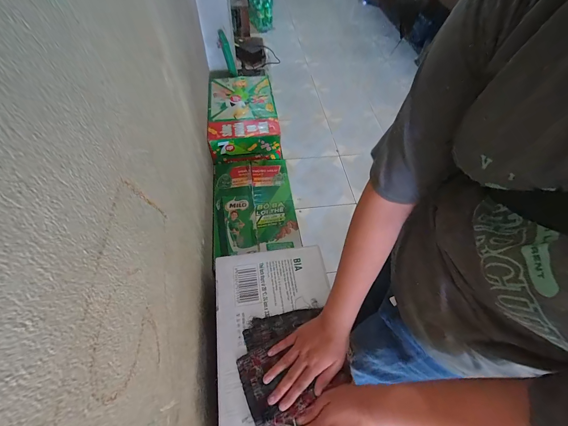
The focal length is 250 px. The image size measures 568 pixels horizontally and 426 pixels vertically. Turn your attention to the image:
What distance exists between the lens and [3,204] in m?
0.131

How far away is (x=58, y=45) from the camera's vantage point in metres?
0.181

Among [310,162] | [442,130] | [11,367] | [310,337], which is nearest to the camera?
[11,367]

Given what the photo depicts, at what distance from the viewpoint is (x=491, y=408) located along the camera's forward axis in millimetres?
294

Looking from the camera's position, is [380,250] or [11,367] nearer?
[11,367]

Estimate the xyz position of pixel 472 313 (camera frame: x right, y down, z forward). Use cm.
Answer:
(23.2, 12.4, 30.8)

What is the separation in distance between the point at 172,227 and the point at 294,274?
0.897ft

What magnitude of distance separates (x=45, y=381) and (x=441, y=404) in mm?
417

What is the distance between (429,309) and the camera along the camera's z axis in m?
0.373

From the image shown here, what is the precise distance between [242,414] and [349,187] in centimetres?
132.1

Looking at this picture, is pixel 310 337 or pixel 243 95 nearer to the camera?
pixel 310 337

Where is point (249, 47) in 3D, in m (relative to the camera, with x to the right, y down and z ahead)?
(-0.176, -0.852, 1.290)

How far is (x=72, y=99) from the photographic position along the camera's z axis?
0.626ft

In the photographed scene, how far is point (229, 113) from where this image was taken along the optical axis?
2.822ft

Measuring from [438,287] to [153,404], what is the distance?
1.249ft

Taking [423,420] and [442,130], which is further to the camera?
[423,420]

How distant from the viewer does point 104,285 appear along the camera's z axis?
207mm

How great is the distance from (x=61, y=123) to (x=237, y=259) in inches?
16.23

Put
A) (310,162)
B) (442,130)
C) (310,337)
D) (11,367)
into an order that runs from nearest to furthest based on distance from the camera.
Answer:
(11,367)
(442,130)
(310,337)
(310,162)

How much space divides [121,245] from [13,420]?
0.138 meters

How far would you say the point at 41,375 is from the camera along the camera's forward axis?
14.4 centimetres

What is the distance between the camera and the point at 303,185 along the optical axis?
1.548 m

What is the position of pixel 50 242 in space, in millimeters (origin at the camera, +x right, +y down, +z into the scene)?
(-147, 18, 158)
